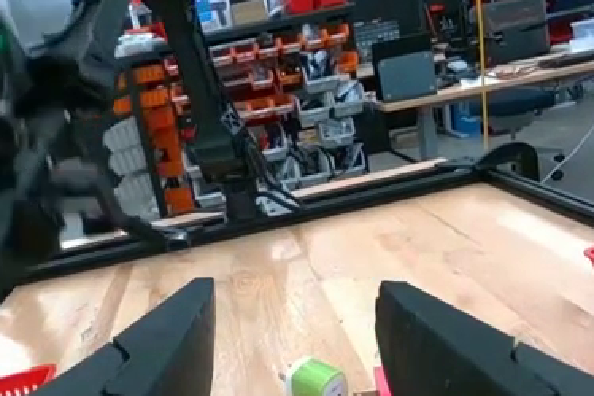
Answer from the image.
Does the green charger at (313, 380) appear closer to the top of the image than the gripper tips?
No.
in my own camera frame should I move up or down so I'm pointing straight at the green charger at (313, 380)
Down, toward the green charger at (313, 380).
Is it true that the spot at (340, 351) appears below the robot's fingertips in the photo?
Yes.
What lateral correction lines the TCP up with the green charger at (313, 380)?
About 3.7 centimetres to the right, I think.
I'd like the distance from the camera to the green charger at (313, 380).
Its depth is about 35.9 centimetres.
